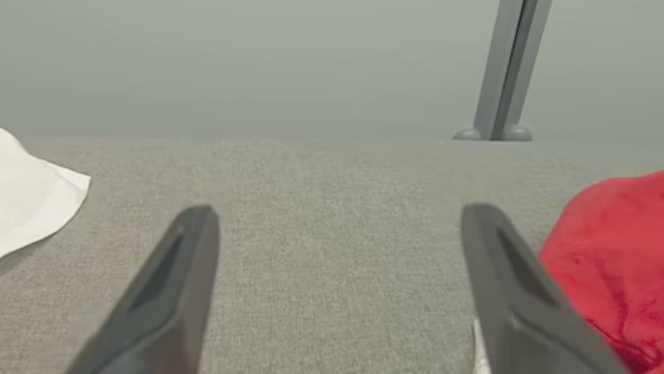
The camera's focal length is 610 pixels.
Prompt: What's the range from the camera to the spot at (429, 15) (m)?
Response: Depth: 0.710 m.

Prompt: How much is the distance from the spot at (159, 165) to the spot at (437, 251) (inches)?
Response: Looks like 7.5 in.

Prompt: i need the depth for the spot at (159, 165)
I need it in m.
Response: I'd estimate 0.405 m.

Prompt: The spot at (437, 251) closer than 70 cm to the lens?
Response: yes

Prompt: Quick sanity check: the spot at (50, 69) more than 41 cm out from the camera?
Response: yes

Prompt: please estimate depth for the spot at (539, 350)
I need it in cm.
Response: Its depth is about 7.6 cm.

